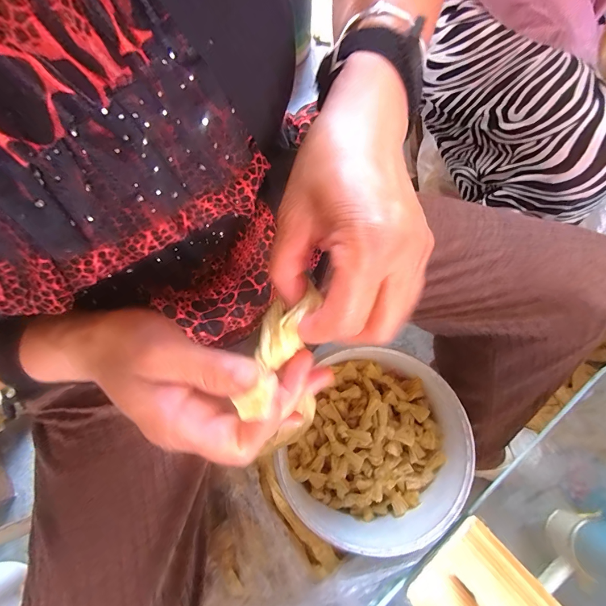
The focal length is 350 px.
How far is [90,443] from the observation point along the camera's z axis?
30.8 centimetres

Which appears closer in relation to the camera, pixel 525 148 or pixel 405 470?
pixel 525 148

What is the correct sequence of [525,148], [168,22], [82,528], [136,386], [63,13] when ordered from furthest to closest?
[525,148] > [82,528] > [136,386] > [168,22] > [63,13]

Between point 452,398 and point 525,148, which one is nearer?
point 525,148

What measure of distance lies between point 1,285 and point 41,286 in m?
0.021

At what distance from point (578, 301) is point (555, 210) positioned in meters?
0.143

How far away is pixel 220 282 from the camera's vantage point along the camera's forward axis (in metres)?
0.277

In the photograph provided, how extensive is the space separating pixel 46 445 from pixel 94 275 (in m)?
0.230

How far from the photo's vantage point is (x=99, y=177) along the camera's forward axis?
0.168 metres

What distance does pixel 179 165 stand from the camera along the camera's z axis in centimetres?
17.5

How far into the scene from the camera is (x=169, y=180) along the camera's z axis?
17.0cm

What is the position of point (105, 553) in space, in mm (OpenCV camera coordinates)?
(-158, 200, 281)

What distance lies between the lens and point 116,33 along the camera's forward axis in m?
0.135

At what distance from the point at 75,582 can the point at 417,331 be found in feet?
2.175

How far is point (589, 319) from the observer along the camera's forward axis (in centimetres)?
33.1

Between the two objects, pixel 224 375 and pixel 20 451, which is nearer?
pixel 224 375

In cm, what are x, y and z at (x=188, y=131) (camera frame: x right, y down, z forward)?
(-5.3, -7.9, 16.3)

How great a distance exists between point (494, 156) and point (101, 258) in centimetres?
47.6

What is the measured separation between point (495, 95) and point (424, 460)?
51.1 cm

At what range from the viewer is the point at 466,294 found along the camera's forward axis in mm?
357

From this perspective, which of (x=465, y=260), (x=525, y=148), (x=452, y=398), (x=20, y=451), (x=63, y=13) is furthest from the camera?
(x=20, y=451)

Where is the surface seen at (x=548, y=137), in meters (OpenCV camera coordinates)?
(0.270, -0.182, 0.386)

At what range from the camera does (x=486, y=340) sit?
1.443 ft
